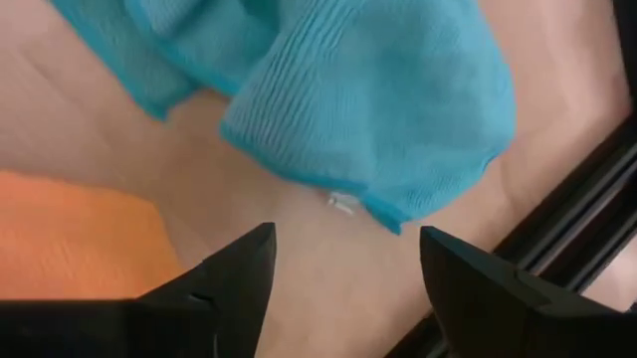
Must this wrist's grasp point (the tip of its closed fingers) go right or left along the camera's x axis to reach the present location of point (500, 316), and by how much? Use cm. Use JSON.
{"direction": "right", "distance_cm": 2.7}

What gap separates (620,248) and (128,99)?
30.8 centimetres

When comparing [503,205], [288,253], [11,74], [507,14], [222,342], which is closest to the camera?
[222,342]

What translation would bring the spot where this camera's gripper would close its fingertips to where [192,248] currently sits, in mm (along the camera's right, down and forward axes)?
(-63, 9, 22)

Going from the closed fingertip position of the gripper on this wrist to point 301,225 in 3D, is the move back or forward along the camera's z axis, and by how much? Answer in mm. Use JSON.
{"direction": "forward", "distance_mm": 38}

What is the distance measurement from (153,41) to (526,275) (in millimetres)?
134

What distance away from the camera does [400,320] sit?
0.584 ft

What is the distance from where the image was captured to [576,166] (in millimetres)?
212

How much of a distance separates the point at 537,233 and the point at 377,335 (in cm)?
12.3

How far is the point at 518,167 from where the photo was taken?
0.634 feet

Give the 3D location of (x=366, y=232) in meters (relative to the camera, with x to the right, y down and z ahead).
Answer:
(0.023, 0.026, 0.161)

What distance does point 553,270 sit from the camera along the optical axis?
21.2 cm

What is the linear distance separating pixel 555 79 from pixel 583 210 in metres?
0.089

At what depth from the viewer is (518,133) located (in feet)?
0.620

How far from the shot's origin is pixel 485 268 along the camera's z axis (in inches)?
2.93

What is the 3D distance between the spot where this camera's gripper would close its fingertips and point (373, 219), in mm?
54

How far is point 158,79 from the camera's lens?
0.384 feet

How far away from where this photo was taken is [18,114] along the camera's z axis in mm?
104

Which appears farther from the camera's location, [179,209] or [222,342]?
[179,209]

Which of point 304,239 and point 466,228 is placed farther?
point 466,228

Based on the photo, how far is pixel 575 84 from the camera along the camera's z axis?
199mm

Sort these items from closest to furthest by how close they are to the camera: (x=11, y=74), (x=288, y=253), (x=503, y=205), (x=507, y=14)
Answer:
(x=11, y=74) < (x=288, y=253) < (x=507, y=14) < (x=503, y=205)

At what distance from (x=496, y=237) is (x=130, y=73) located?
20.6 centimetres

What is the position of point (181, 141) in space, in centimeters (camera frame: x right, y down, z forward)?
(-5.4, -1.5, 12.3)

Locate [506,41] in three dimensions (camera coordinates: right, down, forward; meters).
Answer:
(0.101, -0.076, 0.174)

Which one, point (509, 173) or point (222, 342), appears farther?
point (509, 173)

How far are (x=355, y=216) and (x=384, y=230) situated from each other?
1.9 centimetres
